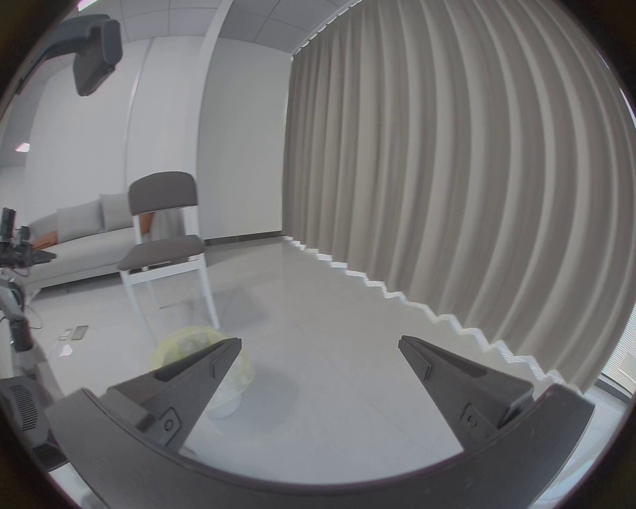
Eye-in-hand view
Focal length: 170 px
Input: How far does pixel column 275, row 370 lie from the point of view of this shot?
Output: 61.5 centimeters
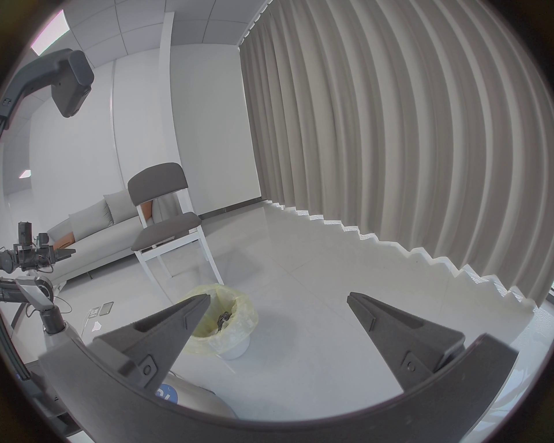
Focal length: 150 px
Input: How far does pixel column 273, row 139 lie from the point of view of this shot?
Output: 147.8 centimeters
